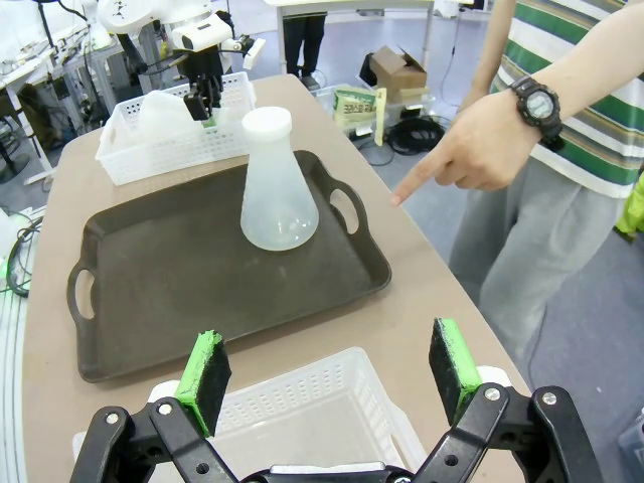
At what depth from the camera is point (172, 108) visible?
593 millimetres

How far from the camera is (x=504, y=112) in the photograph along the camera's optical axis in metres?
0.286

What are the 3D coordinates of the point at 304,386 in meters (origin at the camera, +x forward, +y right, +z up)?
(0.316, -0.017, -0.125)

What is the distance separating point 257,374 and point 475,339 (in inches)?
9.75

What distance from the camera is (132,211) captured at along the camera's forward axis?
1.668 feet

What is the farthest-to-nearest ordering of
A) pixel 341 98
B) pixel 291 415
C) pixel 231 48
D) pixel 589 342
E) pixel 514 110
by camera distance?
pixel 341 98
pixel 589 342
pixel 231 48
pixel 291 415
pixel 514 110

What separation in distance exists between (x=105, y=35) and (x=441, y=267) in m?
2.306

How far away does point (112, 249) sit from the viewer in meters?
0.482

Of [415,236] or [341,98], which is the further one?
[341,98]

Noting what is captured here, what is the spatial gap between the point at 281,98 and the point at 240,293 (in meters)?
0.491

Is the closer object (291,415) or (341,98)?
(291,415)

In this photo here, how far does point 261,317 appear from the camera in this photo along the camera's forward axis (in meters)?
0.409

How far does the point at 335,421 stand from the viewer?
332 mm

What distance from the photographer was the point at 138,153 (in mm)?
523

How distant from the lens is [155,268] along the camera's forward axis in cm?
45.7

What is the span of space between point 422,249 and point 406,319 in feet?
0.359

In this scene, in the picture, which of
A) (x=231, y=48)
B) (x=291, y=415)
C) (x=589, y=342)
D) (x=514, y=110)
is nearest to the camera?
(x=514, y=110)

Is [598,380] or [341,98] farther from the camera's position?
[341,98]

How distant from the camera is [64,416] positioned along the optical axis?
325 mm

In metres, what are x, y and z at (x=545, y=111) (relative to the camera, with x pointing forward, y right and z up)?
(0.267, 0.200, 0.124)

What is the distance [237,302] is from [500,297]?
0.573 metres

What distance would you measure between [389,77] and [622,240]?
5.494ft

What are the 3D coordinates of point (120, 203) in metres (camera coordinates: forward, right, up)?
(0.547, -0.343, 0.077)
